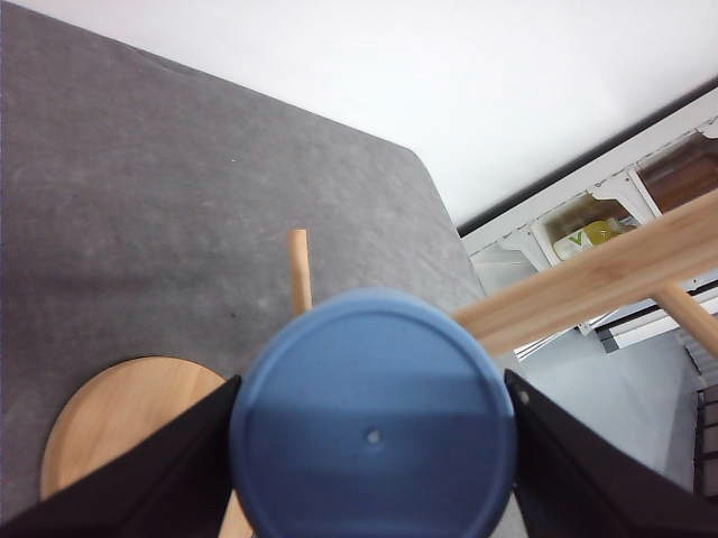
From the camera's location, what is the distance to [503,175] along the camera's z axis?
4.458ft

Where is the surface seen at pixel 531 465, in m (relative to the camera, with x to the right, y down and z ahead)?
(0.031, 0.039, 0.102)

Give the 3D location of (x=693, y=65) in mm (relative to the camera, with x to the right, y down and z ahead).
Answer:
(754, -478, 1203)

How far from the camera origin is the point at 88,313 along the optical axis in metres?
0.347

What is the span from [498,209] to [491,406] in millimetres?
1599

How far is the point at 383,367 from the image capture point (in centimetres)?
9.8

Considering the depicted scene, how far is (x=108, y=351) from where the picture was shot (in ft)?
1.133

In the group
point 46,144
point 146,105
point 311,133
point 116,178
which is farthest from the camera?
point 311,133

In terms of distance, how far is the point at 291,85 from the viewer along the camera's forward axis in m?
0.670

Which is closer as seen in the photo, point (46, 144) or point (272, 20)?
point (46, 144)

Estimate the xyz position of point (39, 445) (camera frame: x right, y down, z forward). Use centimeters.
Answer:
(-18.9, 10.1, 29.0)

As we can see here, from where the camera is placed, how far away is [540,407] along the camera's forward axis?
0.351 ft

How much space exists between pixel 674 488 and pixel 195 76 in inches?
23.22

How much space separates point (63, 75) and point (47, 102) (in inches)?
1.51

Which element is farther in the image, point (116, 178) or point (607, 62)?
point (607, 62)

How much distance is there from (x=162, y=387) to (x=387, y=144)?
65.3 centimetres

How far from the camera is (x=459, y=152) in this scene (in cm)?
110.7

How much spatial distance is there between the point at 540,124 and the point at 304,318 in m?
1.168

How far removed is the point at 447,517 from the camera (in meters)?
0.097

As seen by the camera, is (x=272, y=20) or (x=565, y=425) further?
(x=272, y=20)

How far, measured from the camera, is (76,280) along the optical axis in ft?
1.153

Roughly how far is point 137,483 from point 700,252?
180 mm

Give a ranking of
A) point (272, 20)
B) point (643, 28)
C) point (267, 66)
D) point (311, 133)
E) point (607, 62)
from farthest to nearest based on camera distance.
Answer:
point (607, 62) → point (643, 28) → point (311, 133) → point (267, 66) → point (272, 20)
